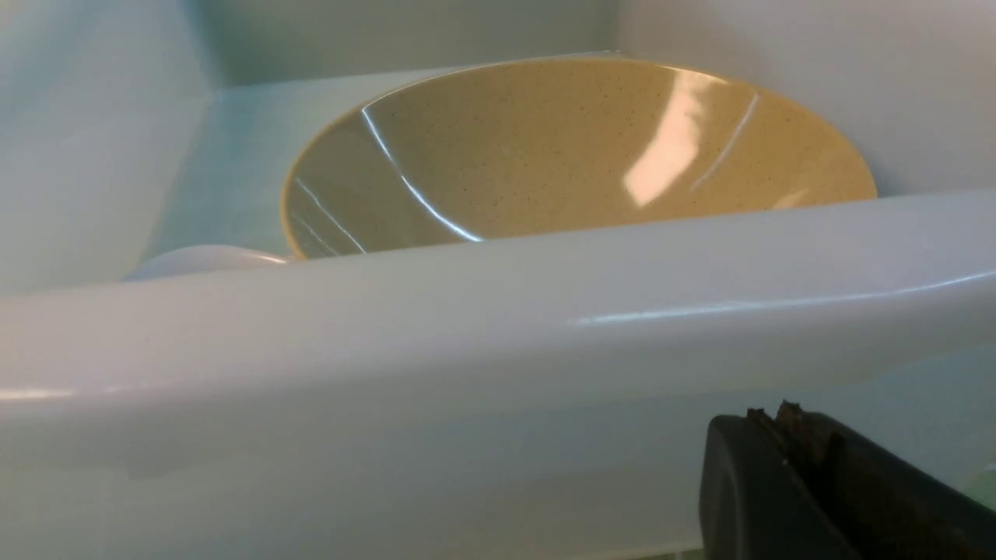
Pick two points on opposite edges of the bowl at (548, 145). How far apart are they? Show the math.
Real size ~ 22.2 cm
Edge pixels: (289, 173), (819, 117)
Apparent size = sqrt((819 - 289)**2 + (173 - 117)**2) = 533 px
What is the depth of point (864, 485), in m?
0.09
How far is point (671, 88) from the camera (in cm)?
35.1
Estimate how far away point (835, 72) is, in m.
0.32
